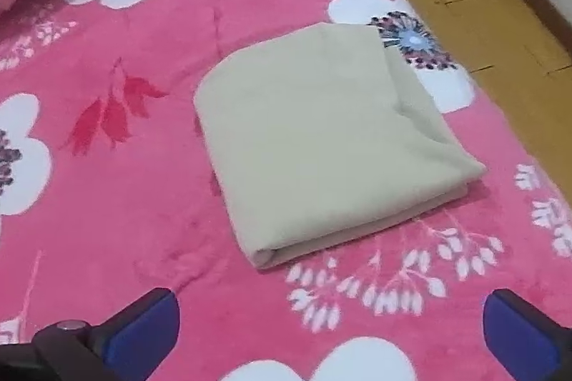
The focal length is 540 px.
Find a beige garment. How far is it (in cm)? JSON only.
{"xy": [329, 144], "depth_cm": 47.2}
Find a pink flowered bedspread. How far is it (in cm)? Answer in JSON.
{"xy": [40, 185], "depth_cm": 52.2}
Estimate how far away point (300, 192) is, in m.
0.453
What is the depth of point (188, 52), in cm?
60.3
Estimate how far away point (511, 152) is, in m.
0.508
